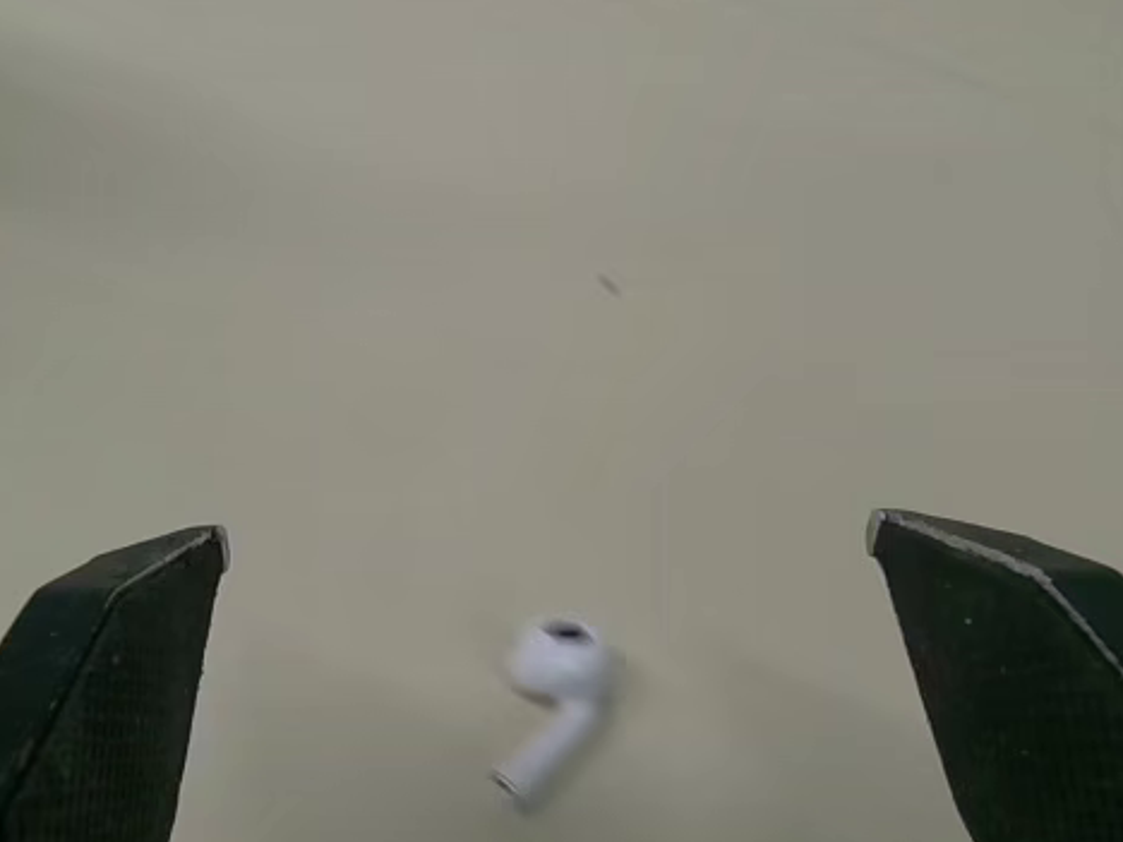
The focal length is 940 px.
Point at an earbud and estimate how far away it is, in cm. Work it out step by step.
Location: (560, 663)
Opposite edges: (542, 801), (570, 620)
Size in the image = √((570 - 542)² + (801 - 620)²) = 183 px
Actual size ≈ 3.2 cm
Distance from the camera = focal length × actual size / size in the image = 940 × 3.2 / 183 = 16.4 cm
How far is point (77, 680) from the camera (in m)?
0.07
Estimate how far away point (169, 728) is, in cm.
8.6
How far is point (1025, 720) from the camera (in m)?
0.07
